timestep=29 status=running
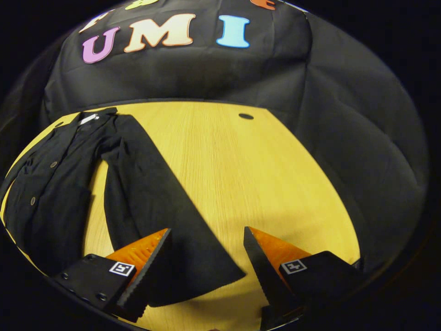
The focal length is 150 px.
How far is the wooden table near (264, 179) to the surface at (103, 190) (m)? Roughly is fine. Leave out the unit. 0.27
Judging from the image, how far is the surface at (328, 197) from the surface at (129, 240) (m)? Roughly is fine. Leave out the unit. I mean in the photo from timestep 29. 0.35
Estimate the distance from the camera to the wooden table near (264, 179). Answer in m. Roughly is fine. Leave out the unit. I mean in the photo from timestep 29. 0.26
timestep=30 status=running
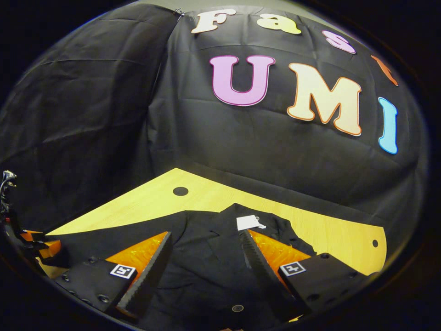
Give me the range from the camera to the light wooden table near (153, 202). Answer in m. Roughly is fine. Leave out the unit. 0.42
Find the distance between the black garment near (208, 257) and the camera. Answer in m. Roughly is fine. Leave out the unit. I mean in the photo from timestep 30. 0.26
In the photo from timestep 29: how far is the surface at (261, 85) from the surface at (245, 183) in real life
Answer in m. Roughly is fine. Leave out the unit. 0.73
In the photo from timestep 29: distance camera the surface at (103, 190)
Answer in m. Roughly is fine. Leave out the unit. 0.19
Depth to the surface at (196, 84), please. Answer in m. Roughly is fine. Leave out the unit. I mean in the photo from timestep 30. 0.65
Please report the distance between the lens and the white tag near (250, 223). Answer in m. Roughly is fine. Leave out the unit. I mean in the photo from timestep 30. 0.39
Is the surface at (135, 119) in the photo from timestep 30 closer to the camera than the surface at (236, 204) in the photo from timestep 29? No
